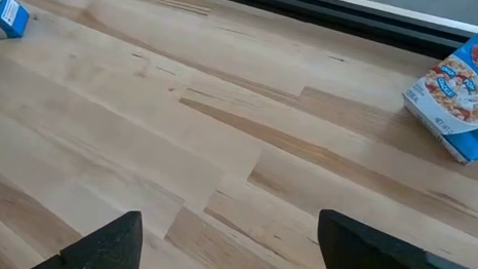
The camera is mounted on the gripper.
With respect to the gripper, is the blue cereal carton near 466,99 located on the left or on the right? Answer in JSON. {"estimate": "right"}
What's the along-axis gap between the gripper tips and the blue cereal carton near 466,99? In inches, please. Answer in JSON. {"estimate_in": 6.1}
